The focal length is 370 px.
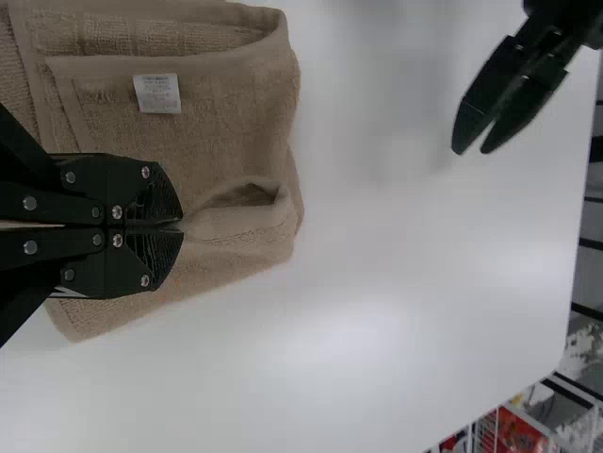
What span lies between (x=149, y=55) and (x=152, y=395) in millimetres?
278

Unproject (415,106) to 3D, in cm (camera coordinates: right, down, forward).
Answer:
(11.8, -12.7, 39.7)

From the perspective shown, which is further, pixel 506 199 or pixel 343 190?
pixel 506 199

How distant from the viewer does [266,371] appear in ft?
1.216

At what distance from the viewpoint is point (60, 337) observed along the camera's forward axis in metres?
0.279

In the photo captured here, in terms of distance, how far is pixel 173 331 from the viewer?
1.048 feet

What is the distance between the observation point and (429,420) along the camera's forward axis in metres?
0.511

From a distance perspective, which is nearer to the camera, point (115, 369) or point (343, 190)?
point (115, 369)

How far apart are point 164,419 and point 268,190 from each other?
22.7cm

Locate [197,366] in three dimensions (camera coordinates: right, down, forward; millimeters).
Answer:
(-98, 130, 336)

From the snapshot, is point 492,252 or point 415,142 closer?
point 415,142

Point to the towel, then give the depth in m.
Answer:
(226, 123), 0.299 m

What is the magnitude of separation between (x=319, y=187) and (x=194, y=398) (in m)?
0.229

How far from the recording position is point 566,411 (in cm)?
256.8

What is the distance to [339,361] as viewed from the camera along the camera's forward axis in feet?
1.356

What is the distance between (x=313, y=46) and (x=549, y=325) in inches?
23.34

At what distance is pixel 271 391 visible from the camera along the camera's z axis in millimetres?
379

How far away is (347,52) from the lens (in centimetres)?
34.6
